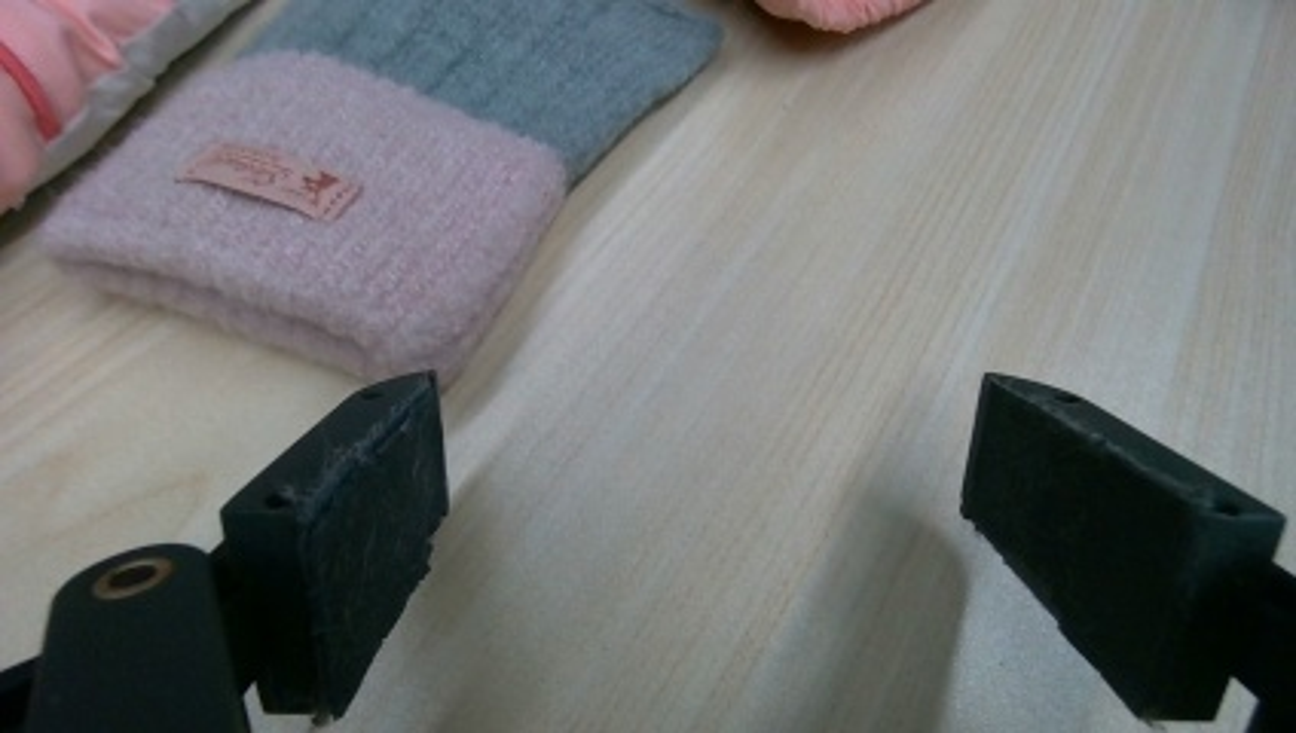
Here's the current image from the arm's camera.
To grasp the mauve cuff, the gripper must open about 7.4 cm.
The depth at the mauve cuff is 11.0 cm.
